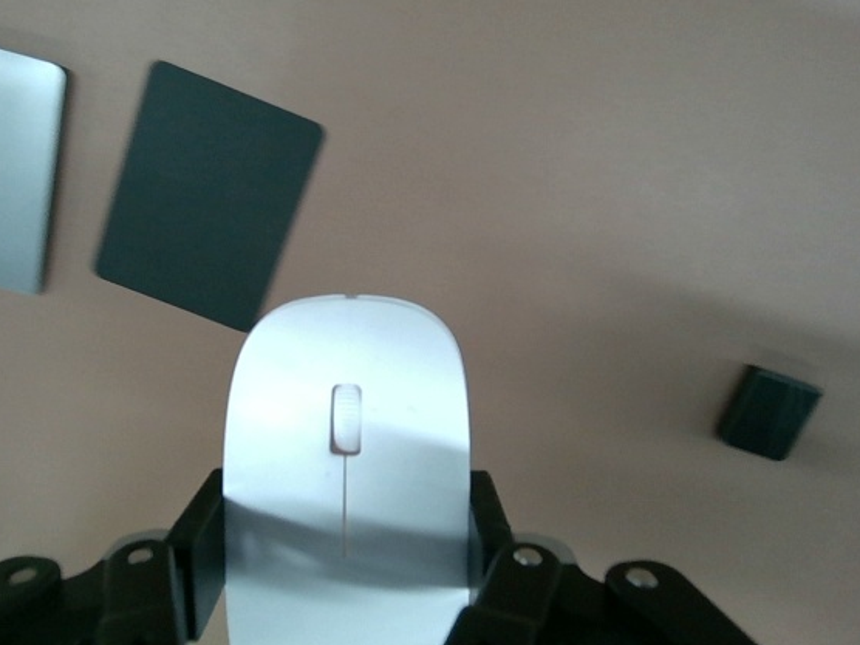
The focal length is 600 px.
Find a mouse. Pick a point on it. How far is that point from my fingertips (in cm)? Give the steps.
Where the fingertips would meet: at (349, 517), depth ≈ 16.4 cm
Mouse: at (348, 440), depth ≈ 13.6 cm
Ahead = object depth − fingertip depth = 13.6 − 16.4 = -2.8 cm
Right of the fingertips ≈ 0.2 cm
Down from the fingertips ≈ -2.8 cm
Total distance = √(ahead² + right² + down²) = √((-2.8)² + 0.2² + (-2.8)²) = 4.0 cm
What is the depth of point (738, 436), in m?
0.596
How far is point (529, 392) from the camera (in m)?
0.595
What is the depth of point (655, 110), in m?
0.530
